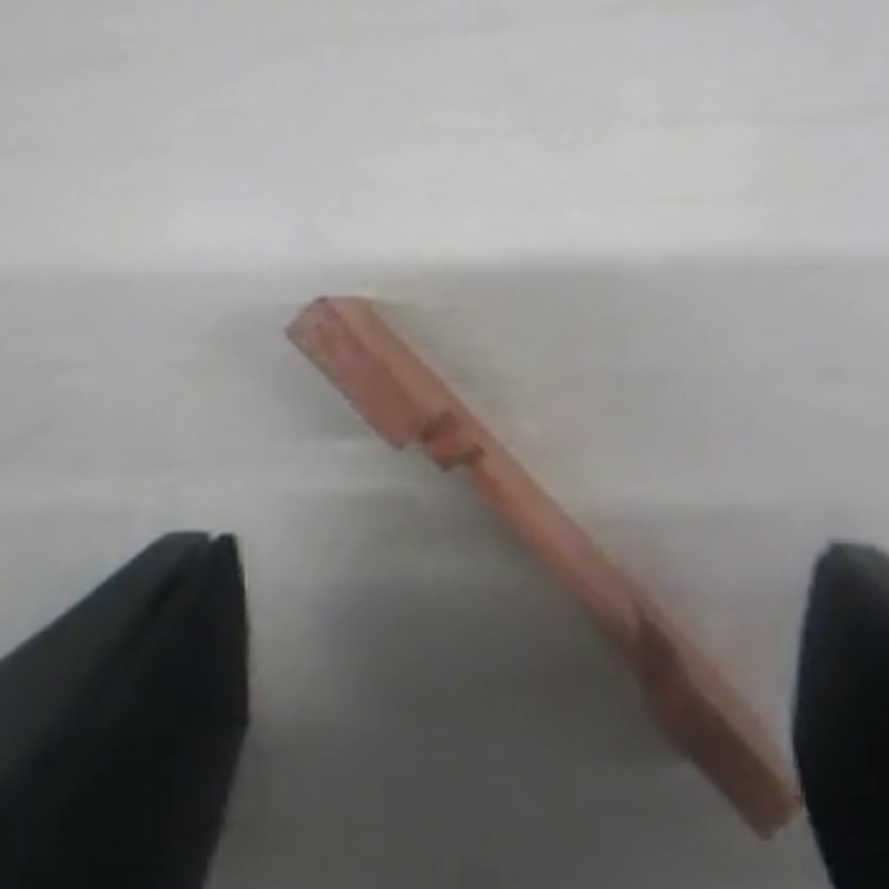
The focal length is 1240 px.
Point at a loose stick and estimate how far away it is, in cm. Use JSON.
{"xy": [554, 566], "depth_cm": 14.0}
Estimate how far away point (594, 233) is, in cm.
15.1
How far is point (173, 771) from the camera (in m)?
0.100
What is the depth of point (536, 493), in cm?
14.9
